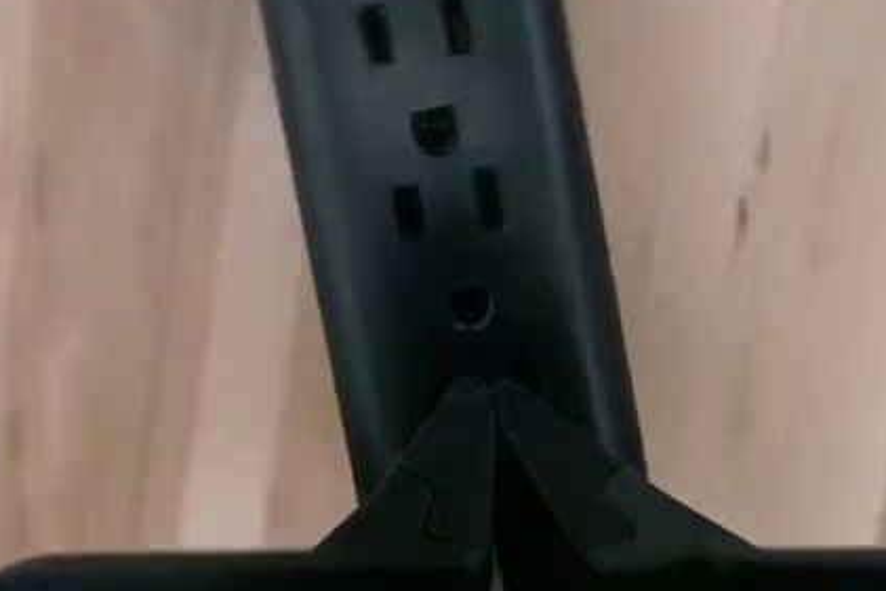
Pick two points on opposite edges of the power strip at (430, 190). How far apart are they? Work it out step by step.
Real span ≈ 4.7 cm
Edges: (301, 215), (590, 161)
Span in the image = √((590 - 301)² + (215 - 161)²) = 294 px
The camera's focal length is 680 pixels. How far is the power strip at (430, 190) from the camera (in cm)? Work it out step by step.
Distance = focal length × real span / span in the image = 680 × 4.7 / 294 = 10.9 cm
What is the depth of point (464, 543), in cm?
5.7
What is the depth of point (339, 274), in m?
0.107
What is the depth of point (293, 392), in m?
0.135
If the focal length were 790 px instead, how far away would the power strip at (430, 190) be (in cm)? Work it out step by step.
Distance = focal length × real span / span in the image = 790 × 4.7 / 294 = 12.6 cm
